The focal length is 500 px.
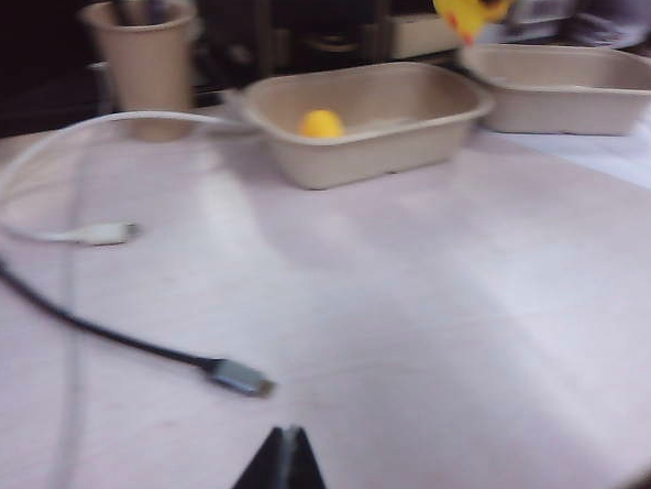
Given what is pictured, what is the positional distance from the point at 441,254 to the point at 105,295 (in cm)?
20.0

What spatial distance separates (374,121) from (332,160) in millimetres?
121

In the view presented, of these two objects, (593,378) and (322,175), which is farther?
(322,175)

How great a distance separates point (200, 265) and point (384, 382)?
0.430 feet

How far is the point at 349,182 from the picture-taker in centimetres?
37.2

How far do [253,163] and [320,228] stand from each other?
98mm

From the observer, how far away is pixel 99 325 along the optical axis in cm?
26.3

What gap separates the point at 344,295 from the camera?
28.5cm

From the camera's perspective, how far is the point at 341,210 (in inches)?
13.74

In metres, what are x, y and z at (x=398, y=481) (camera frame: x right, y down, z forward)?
(0.030, 0.097, 0.204)

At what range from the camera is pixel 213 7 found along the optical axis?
48.4 cm

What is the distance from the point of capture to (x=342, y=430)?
0.22 meters

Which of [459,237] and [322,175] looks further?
[322,175]

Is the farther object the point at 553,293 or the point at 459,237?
the point at 459,237

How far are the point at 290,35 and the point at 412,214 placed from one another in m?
0.18

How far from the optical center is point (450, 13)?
30.4cm

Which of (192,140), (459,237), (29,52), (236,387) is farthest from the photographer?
(192,140)

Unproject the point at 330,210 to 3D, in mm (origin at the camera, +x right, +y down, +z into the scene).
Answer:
(3, -24, 349)

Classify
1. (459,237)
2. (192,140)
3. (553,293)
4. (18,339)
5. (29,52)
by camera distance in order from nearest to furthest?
(18,339) < (553,293) < (459,237) < (29,52) < (192,140)

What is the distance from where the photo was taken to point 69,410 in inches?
8.86

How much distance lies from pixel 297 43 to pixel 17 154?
233 millimetres

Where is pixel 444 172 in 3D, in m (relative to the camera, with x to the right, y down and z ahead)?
(0.095, -0.057, 0.394)

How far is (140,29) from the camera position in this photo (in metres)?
0.35
